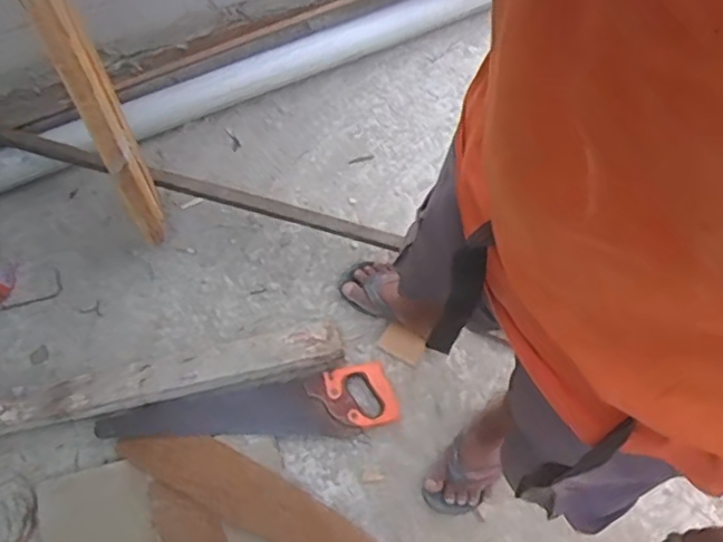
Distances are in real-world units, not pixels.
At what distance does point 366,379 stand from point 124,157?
54.4cm

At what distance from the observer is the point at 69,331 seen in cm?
123.0

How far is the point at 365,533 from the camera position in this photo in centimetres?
111.2

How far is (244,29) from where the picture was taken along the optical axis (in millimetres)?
1354

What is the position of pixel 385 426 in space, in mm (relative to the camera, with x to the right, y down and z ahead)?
(42, 269, 1170)

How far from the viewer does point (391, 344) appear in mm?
1210

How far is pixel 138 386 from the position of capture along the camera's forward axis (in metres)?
1.150

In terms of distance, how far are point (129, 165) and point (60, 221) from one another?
0.323m

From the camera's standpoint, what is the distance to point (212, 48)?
4.434 feet

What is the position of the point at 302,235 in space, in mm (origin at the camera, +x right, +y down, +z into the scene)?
(-111, -67, 1286)

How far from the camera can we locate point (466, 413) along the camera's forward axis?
1192 mm

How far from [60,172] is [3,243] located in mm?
174

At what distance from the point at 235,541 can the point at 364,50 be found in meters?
0.980

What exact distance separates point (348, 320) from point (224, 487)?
35.6 cm

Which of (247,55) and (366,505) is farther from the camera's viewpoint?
(247,55)

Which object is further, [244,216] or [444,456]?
[244,216]

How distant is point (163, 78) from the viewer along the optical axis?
1.360m

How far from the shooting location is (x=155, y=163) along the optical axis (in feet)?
4.473

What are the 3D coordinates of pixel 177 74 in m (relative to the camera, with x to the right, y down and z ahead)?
(-0.369, -0.396, 1.359)

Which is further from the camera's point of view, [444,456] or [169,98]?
[169,98]

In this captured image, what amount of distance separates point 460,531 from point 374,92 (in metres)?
0.867
